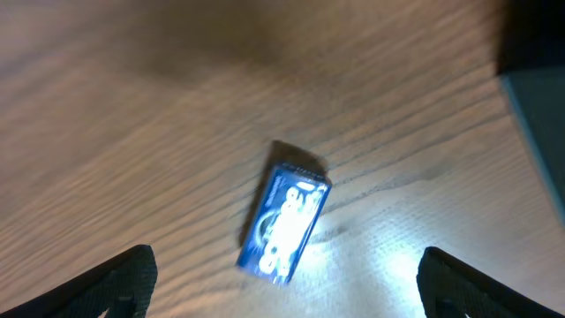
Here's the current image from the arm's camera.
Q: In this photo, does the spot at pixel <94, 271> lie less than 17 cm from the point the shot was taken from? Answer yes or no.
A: Yes.
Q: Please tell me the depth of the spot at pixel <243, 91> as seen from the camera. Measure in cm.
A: That's 19.1 cm.
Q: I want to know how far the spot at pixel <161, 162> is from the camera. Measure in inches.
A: Depth: 8.0 in.
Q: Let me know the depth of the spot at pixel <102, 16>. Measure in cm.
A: The camera is 18.3 cm from the spot at pixel <102, 16>.
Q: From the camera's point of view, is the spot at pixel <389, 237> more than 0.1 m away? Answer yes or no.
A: Yes.
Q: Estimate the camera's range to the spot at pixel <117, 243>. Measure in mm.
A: It's roughly 216 mm from the lens.
